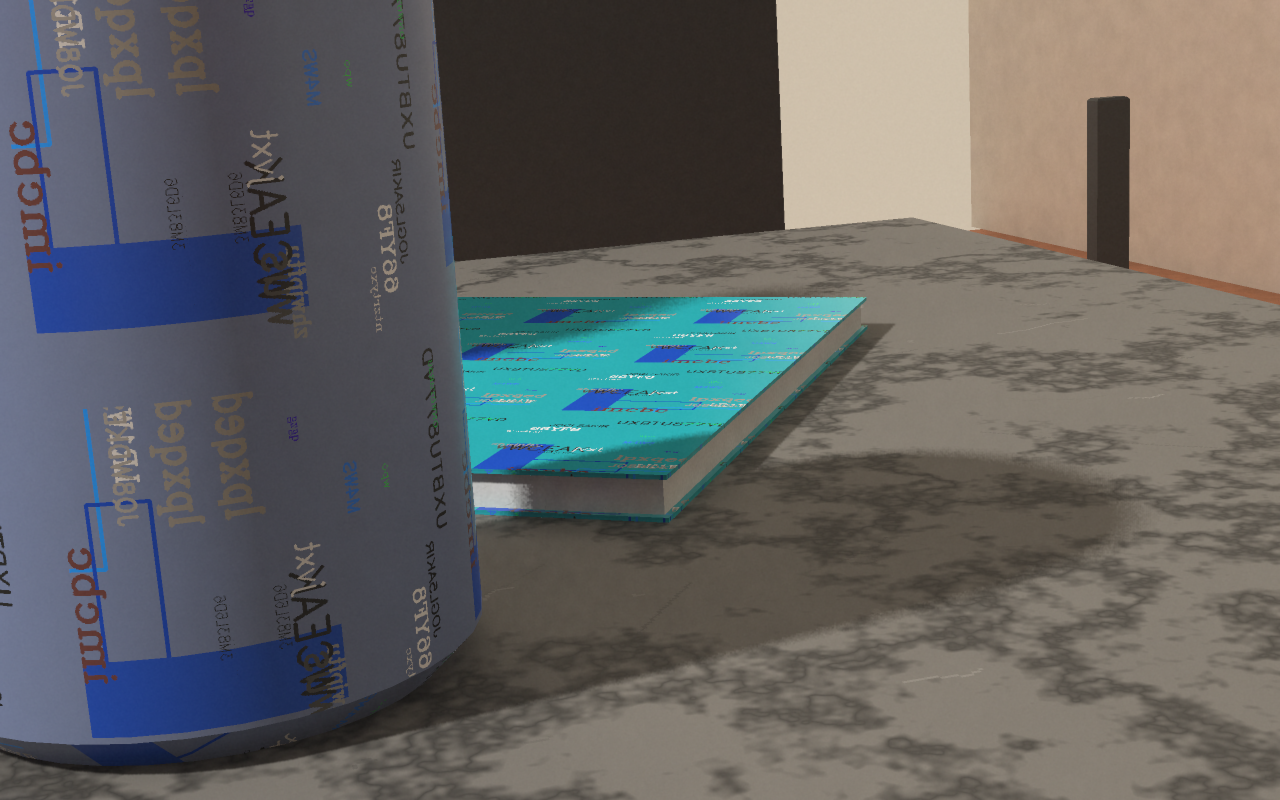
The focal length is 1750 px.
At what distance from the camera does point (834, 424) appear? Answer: 0.420 m
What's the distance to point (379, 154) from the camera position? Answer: 0.245 m
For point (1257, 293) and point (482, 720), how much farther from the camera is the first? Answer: 3.846 m
